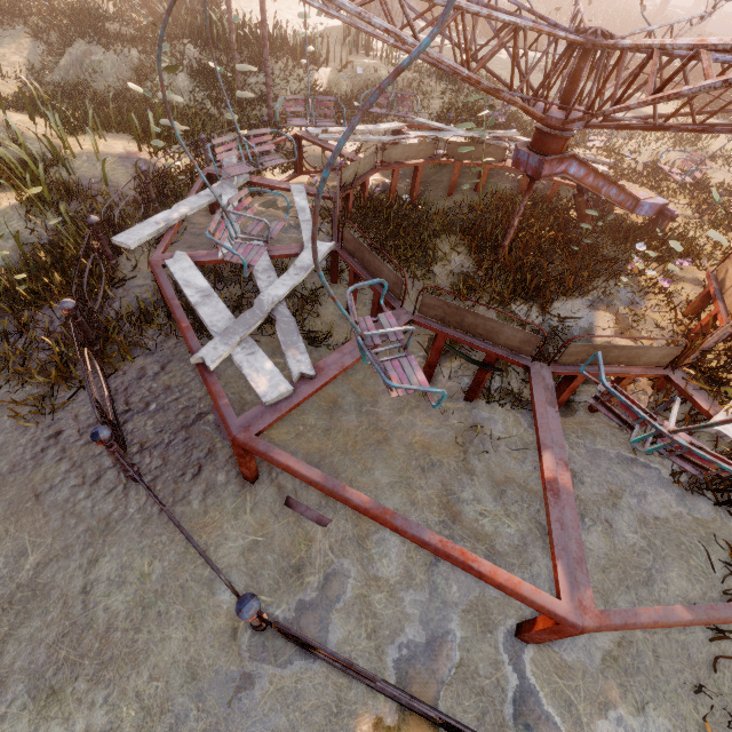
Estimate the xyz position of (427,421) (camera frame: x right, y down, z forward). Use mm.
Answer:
(842, 764, 5039)

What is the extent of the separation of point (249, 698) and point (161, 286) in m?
4.42

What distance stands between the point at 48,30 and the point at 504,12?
1609 cm

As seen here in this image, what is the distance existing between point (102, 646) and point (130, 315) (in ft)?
13.1

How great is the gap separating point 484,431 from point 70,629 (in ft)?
15.5

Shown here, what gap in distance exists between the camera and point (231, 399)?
4.89 metres

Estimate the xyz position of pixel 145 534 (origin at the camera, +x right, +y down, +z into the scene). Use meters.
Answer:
(-2.16, 1.65, 3.58)

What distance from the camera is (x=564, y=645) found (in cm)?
337

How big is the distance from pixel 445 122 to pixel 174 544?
44.4ft

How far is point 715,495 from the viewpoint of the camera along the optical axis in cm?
420

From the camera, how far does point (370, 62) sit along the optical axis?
1603cm

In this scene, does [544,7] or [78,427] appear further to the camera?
[544,7]

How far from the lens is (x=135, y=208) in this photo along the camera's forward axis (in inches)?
302

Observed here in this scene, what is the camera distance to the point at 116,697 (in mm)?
2828

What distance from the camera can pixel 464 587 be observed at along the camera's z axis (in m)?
3.60

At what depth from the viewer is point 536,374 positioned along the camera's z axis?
14.3 ft

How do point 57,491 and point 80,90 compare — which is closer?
point 57,491

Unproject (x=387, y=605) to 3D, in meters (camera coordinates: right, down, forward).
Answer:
(0.20, 2.24, 3.42)

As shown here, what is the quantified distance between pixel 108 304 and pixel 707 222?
1354 centimetres

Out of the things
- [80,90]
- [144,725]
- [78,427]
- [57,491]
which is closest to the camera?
[144,725]

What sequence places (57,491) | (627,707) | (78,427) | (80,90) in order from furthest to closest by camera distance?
(80,90) → (78,427) → (57,491) → (627,707)

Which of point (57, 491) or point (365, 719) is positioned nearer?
point (365, 719)

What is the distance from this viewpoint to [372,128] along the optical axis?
9.70 m
